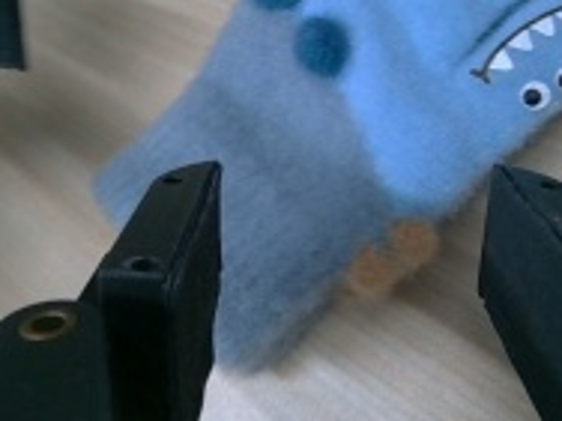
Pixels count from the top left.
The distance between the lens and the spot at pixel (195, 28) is 0.187 m.
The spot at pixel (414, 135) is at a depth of 0.132 m.
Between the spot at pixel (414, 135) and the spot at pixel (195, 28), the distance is 0.085 m.
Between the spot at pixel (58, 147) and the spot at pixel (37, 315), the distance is 0.143 m.
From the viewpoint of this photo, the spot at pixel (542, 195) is 0.086 m away.
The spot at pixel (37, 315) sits 0.070 m from the camera.
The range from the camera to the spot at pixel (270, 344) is 0.135 m.
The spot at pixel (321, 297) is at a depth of 0.131 m.
